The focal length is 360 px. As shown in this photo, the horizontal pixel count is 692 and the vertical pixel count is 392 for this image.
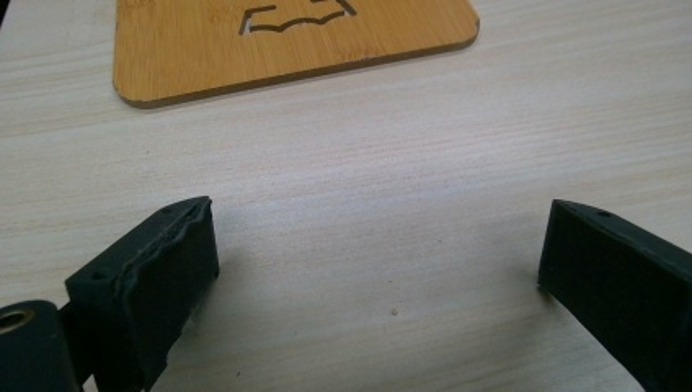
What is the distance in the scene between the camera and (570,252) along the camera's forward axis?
7.9 centimetres

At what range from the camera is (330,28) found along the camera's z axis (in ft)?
0.465

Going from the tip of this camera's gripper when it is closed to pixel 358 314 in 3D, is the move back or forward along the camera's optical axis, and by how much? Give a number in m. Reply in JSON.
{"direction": "back", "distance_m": 0.018}

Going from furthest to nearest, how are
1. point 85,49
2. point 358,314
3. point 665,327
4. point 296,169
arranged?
point 85,49
point 296,169
point 358,314
point 665,327

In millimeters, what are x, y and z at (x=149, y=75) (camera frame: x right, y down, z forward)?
(-73, -44, 130)

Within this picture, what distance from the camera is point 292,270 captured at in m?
0.101

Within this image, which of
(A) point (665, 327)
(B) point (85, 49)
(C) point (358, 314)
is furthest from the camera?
(B) point (85, 49)

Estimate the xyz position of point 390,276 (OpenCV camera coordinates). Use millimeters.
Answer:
(13, 23, 100)

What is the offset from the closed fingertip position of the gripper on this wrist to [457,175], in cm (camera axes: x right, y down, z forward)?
(2.6, -1.4, 0.1)

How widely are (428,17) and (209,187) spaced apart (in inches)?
4.36

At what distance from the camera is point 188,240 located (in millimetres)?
74

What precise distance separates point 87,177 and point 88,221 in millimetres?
17

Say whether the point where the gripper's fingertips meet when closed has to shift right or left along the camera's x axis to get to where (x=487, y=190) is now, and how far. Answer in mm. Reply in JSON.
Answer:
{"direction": "right", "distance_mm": 35}

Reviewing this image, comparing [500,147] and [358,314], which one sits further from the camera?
[500,147]

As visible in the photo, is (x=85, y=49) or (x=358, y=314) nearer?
(x=358, y=314)

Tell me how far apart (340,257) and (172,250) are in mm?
47

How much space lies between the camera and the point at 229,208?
0.109 m

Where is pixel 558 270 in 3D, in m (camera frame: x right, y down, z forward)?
(0.050, 0.017, 0.082)

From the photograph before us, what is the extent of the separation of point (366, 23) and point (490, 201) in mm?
88

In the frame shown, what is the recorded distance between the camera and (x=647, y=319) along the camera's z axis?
0.062 m

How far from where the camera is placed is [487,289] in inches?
3.86

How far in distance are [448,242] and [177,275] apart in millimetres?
72

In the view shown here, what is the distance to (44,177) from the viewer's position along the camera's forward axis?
11.4 cm

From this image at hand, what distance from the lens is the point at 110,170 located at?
0.378 ft

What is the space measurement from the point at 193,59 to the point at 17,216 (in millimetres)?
77

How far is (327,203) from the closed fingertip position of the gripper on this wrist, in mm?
17

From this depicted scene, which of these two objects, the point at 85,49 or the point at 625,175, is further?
the point at 85,49
